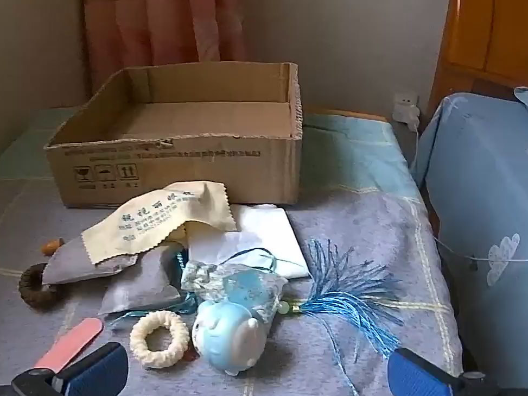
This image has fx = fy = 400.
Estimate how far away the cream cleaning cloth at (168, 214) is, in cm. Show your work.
Actual size ≈ 13.9 cm
Edges: (80, 237), (228, 200)
Size in the image = √((228 − 80)² + (237 − 200)²) = 153 px
Depth = focal length × actual size ÷ size in the image = 400 × 13.9 ÷ 153 = 36.3 cm
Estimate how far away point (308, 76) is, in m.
1.205
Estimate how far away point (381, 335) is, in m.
0.294
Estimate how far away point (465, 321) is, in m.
0.819
